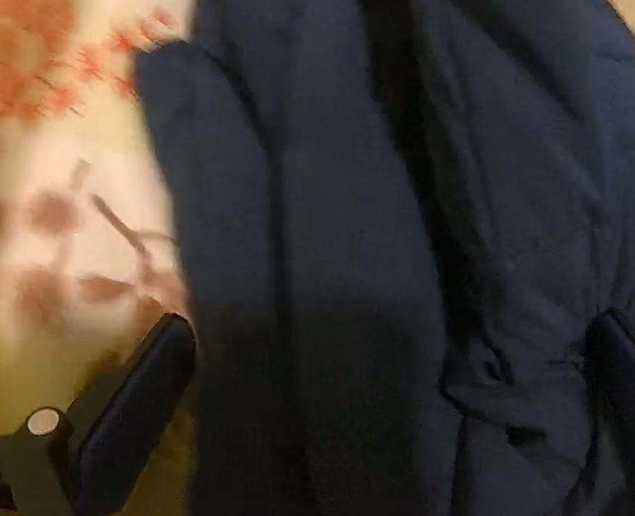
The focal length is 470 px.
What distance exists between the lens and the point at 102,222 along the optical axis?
0.380 feet

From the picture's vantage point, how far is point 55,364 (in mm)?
98

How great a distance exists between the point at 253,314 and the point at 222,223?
0.026 meters

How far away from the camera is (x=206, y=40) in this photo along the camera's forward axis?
0.479 feet

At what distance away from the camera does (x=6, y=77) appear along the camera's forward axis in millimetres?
100

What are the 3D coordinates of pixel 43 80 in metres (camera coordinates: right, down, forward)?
(-0.080, -0.046, 0.112)

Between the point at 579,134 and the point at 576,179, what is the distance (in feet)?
0.034

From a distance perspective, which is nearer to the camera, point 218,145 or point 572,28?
point 572,28

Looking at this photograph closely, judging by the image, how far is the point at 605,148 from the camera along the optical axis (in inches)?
3.62

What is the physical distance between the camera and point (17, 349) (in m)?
0.093

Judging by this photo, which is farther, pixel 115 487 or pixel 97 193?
pixel 97 193

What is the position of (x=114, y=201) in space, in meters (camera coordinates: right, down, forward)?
(-0.055, -0.014, 0.120)

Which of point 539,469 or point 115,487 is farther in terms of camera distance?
point 539,469

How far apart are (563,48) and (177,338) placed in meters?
0.110

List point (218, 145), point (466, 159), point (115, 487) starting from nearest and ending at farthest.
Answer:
1. point (115, 487)
2. point (466, 159)
3. point (218, 145)

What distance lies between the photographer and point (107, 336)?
0.360 ft

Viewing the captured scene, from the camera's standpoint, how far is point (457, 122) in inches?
3.90

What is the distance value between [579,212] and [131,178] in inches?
4.56

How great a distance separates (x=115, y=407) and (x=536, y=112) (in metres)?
0.107

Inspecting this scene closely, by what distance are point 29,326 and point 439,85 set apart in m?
0.111

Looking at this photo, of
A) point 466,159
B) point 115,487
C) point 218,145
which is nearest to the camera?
point 115,487

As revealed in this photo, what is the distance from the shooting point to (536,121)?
93 mm

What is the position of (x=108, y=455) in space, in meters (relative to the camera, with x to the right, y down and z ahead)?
(-0.040, 0.037, 0.077)
